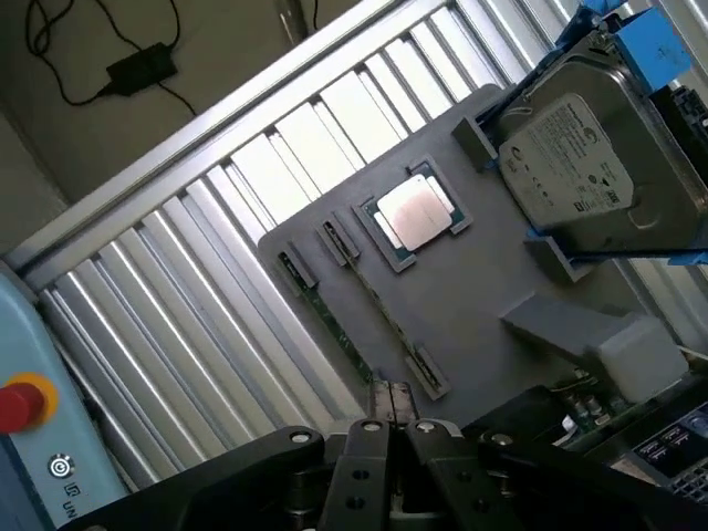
1. Along the viewing direction, how far away is the point at x=438, y=385 in millimeters?
297 millimetres.
2. Along the viewing direction, how far away is the point at x=461, y=417 in millimeters?
314 millimetres.
3. Along the viewing direction, how far away is the point at x=196, y=21 in millimeters?
1163 millimetres.
4. Along the viewing direction, how far away is the point at x=99, y=58 in millimeters?
1177 millimetres.
